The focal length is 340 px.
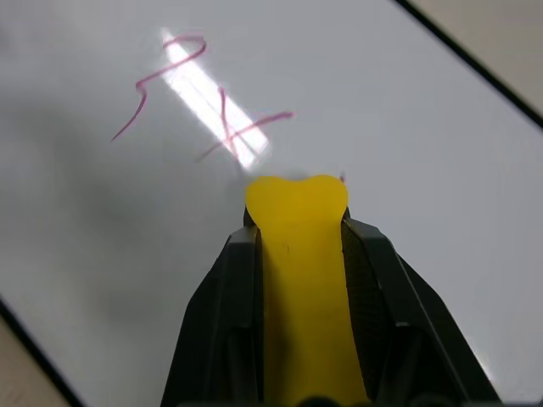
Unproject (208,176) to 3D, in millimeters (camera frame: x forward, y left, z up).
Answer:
(133, 24, 11)

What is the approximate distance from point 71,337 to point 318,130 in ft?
0.39

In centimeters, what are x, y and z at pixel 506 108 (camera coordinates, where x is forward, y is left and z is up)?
(13.9, -10.0, 4.0)

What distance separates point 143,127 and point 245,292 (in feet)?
0.32

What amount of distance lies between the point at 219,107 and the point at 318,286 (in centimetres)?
8.6

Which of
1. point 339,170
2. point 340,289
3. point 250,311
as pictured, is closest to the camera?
point 250,311

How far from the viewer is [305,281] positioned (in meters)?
0.09

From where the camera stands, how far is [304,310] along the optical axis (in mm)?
87

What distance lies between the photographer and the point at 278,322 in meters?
0.09

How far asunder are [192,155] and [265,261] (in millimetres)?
63

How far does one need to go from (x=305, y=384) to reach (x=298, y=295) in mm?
21

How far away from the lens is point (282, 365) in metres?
0.08

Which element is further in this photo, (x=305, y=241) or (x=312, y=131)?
(x=312, y=131)

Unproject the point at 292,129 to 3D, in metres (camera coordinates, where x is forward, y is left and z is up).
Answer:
(0.137, -0.010, 0.030)

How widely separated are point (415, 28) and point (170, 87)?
0.11 meters

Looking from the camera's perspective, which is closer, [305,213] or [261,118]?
[305,213]

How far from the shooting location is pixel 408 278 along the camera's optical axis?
69 millimetres

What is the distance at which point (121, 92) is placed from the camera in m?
0.14

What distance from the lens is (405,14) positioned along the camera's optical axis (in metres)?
0.14

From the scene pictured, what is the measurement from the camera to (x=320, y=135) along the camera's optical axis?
0.14 m

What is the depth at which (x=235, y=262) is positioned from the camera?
0.07 m

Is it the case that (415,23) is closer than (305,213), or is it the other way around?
(305,213)

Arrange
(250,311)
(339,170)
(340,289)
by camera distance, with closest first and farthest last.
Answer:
1. (250,311)
2. (340,289)
3. (339,170)
